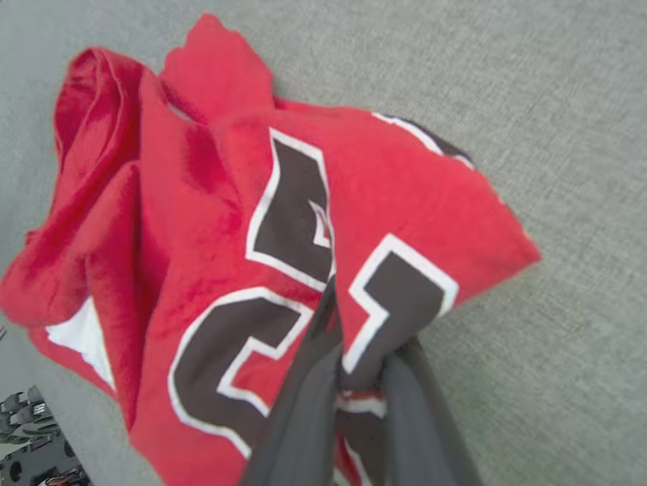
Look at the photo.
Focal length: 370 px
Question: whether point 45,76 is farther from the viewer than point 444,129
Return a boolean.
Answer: True

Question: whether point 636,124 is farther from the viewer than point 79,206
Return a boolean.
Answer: False

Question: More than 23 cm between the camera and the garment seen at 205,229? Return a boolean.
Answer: False

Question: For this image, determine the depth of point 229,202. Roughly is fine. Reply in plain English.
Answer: It's 12 cm away.

